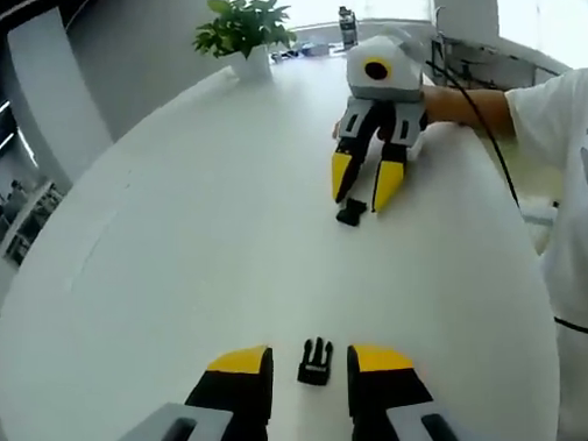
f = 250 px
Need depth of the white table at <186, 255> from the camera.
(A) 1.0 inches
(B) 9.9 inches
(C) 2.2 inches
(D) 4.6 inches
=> (B) 9.9 inches
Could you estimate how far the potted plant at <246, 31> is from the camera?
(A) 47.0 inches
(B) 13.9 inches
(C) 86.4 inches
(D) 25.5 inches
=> (D) 25.5 inches
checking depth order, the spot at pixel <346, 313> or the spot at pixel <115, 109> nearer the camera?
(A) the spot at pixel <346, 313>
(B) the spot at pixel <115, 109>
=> (A) the spot at pixel <346, 313>
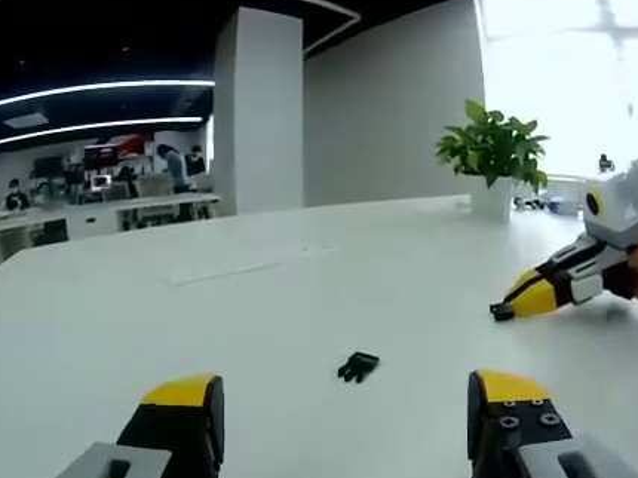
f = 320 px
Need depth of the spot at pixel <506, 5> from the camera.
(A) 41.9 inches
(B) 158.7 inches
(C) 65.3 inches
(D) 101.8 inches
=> (C) 65.3 inches
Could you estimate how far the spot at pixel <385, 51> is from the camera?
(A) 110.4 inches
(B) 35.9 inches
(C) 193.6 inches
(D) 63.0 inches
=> (A) 110.4 inches
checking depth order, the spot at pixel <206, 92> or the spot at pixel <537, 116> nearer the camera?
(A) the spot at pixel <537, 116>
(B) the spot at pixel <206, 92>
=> (A) the spot at pixel <537, 116>
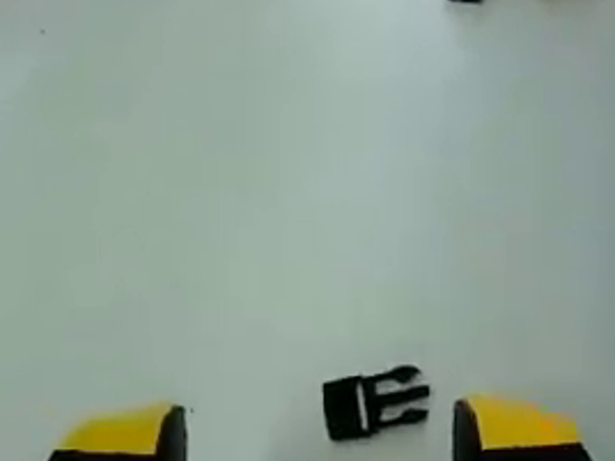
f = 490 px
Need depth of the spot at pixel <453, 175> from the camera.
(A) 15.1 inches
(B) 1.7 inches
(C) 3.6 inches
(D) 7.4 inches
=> (D) 7.4 inches
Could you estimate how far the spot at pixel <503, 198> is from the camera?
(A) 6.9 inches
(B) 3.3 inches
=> (A) 6.9 inches
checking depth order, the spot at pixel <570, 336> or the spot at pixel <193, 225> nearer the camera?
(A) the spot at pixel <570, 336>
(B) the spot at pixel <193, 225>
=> (A) the spot at pixel <570, 336>
